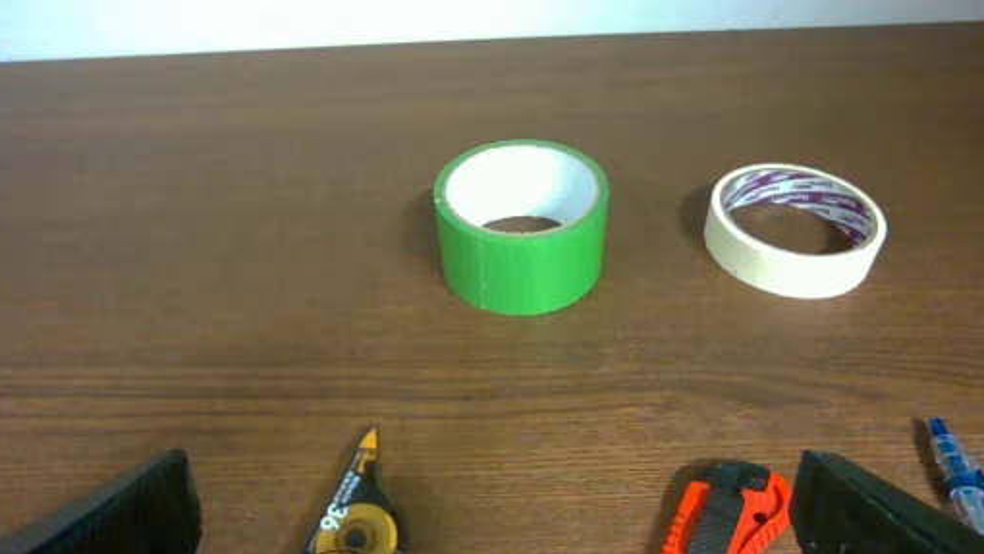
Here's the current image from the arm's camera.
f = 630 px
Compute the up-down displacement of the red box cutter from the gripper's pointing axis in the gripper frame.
11.1 cm down
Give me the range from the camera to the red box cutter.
22.6 cm
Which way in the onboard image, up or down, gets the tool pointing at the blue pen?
down
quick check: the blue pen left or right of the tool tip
right
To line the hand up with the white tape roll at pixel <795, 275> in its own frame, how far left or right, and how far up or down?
14.9 cm right and 7.1 cm down
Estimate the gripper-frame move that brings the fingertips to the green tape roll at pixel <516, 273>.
0.6 cm right, 6.4 cm down and 20.0 cm forward
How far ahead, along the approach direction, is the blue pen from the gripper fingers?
10.5 cm
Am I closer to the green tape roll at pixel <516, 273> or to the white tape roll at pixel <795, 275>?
the green tape roll
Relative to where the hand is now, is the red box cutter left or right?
right
